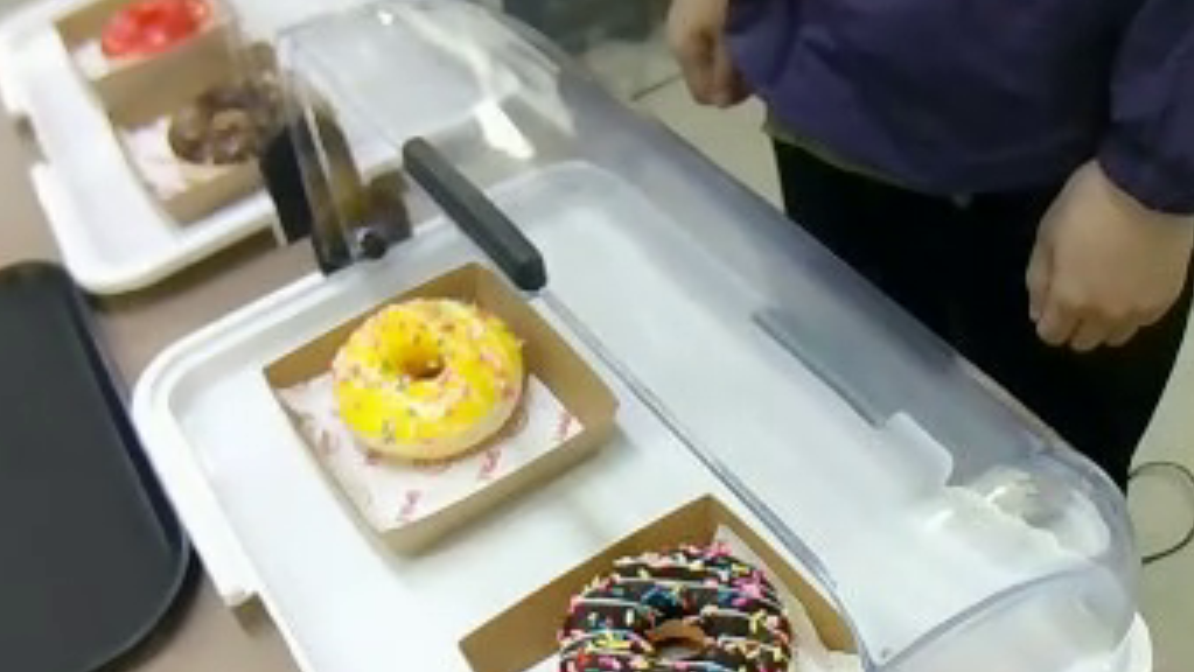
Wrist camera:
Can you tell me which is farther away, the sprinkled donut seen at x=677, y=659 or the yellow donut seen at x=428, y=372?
the yellow donut
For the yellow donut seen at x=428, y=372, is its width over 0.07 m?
yes
